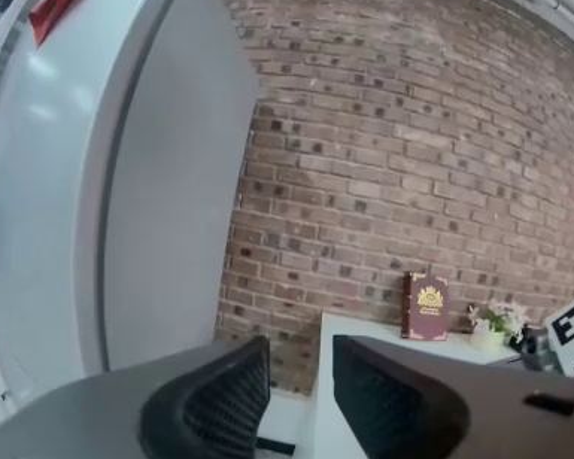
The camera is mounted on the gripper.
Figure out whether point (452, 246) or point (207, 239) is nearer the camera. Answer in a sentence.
That would be point (207, 239).
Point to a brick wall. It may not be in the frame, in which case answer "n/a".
(413, 125)
